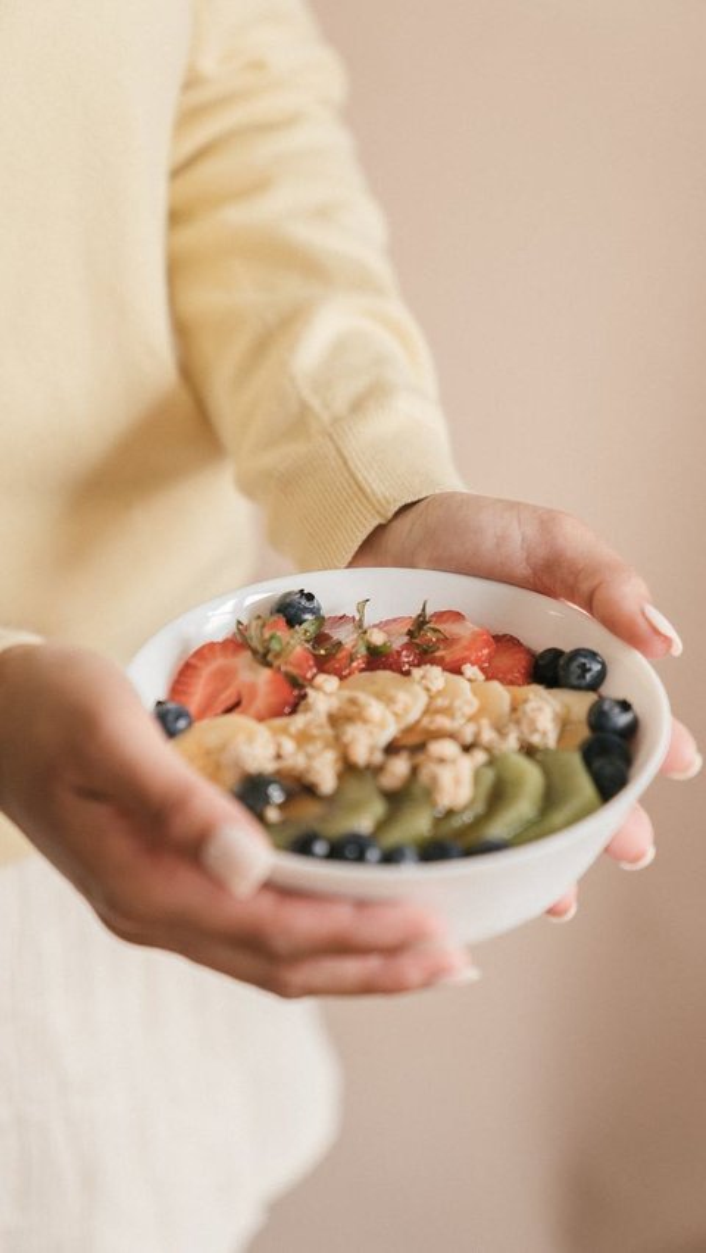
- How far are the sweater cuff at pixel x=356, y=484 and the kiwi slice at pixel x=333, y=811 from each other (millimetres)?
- 169 mm
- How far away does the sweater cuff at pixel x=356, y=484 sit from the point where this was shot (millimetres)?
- 689 mm
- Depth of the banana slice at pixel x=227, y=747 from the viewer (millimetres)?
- 575 mm
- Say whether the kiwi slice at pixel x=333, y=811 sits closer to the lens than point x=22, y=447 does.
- yes
